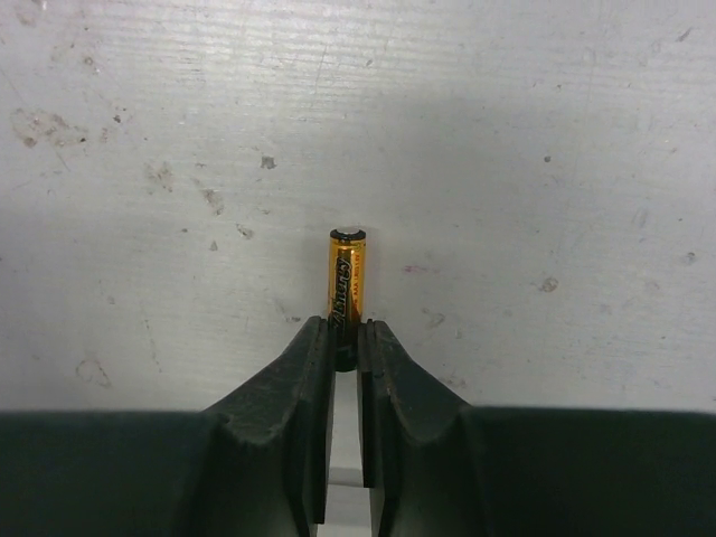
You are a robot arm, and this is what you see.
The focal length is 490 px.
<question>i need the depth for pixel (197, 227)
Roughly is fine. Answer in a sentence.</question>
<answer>Relative to the camera, pixel (197, 227) sits at a depth of 15 cm.</answer>
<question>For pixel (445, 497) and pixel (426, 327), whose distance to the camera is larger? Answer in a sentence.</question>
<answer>Comparing pixel (426, 327) and pixel (445, 497), the more distant object is pixel (426, 327).</answer>
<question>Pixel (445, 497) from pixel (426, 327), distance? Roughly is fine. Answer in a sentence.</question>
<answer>In the real scene, pixel (445, 497) and pixel (426, 327) are separated by 12 cm, point to point.</answer>
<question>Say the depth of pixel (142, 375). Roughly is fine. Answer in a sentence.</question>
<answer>Pixel (142, 375) has a depth from the camera of 17 cm.</answer>
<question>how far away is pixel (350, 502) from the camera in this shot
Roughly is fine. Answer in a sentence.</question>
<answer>Relative to the camera, pixel (350, 502) sits at a depth of 17 cm.</answer>
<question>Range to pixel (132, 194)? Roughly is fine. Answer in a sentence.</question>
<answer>The range from the camera to pixel (132, 194) is 15 cm.</answer>
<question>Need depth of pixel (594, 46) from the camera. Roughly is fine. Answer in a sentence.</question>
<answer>Measured from the camera, pixel (594, 46) is 13 cm away.</answer>
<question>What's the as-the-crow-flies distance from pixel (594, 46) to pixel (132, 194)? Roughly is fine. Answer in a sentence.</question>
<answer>Measured point to point, pixel (594, 46) and pixel (132, 194) are 14 cm apart.</answer>
